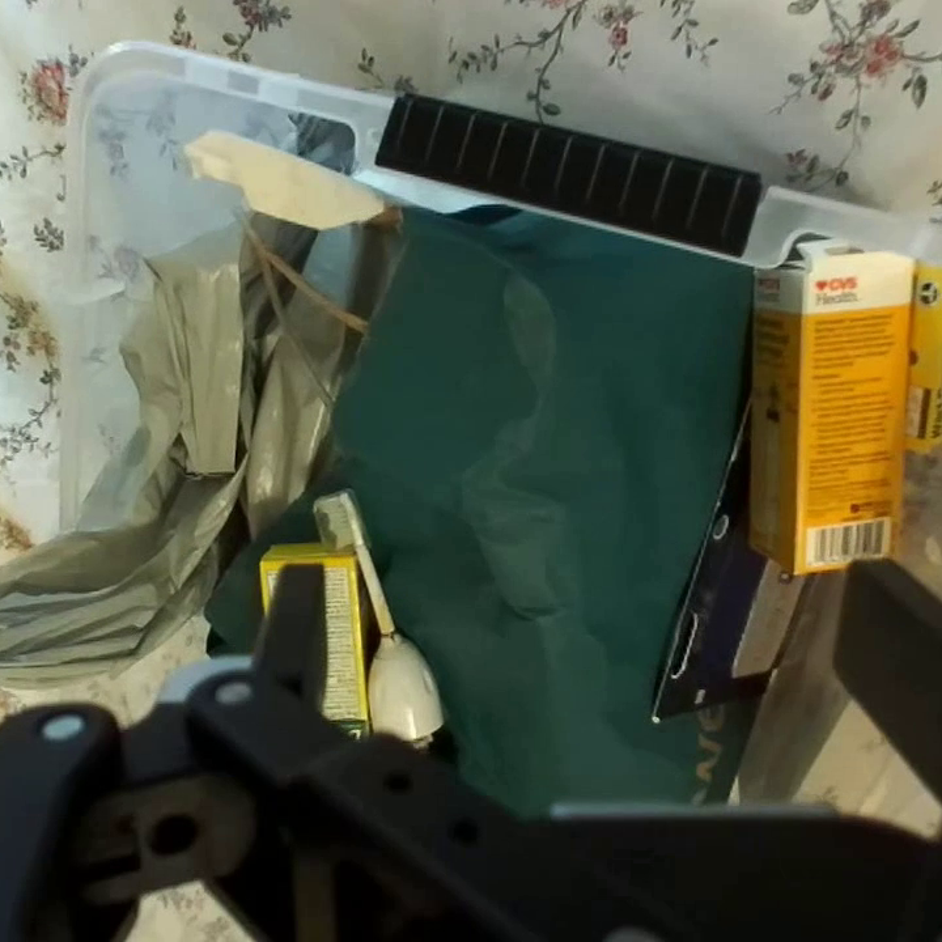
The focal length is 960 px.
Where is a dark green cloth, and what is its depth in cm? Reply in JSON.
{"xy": [534, 414], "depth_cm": 34.5}
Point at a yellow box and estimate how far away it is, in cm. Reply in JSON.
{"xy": [830, 312], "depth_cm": 38.3}
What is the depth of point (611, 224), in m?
0.308
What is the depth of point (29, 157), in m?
0.630
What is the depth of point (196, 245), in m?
0.447
